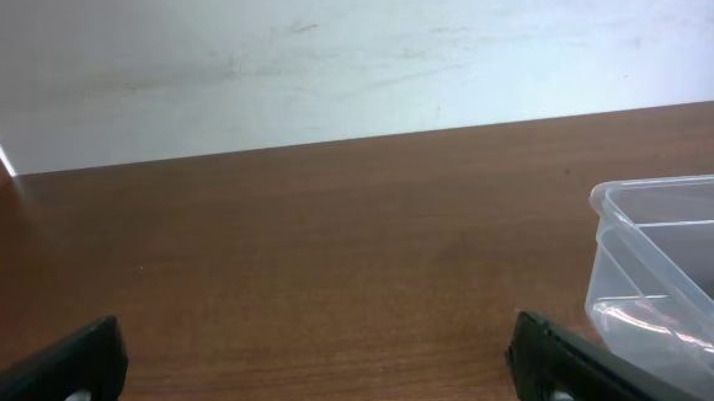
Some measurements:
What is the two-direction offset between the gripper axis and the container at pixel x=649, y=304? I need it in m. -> Right: 0.170 meters; down: 0.069 meters
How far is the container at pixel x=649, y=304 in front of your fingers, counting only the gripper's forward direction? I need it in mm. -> Approximately 88 millimeters
